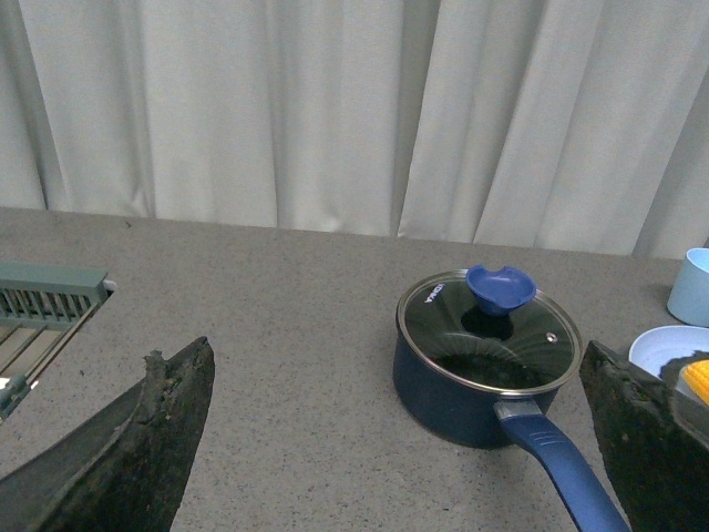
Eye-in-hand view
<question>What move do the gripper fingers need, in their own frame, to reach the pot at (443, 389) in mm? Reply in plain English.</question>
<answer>Looks like 66 mm to the right, 205 mm down and 194 mm forward.</answer>
